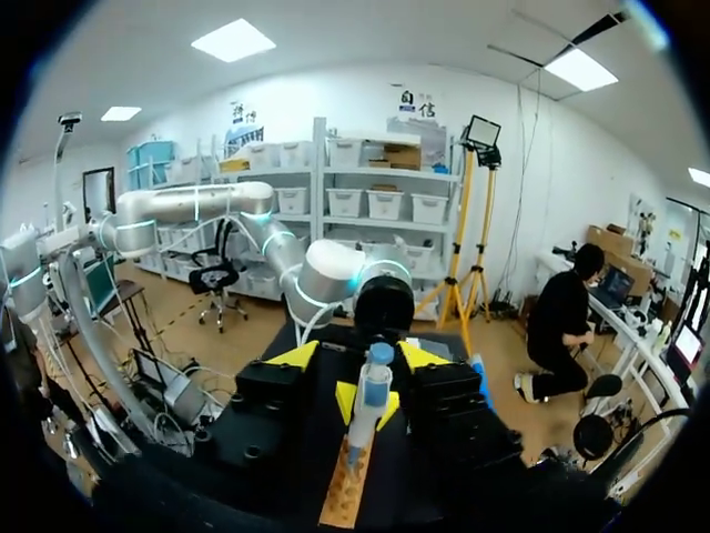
Quick check: how far is the spot at pixel (176, 338) from the pipette seen at (369, 401), in metres? No need to be exact.
2.3 meters
Say the depth of the spot at pixel (201, 414). (in metres) No need to be exact.
0.9 meters
What is the depth value of the spot at pixel (513, 371), in metres? No need to be exact.
1.5 meters
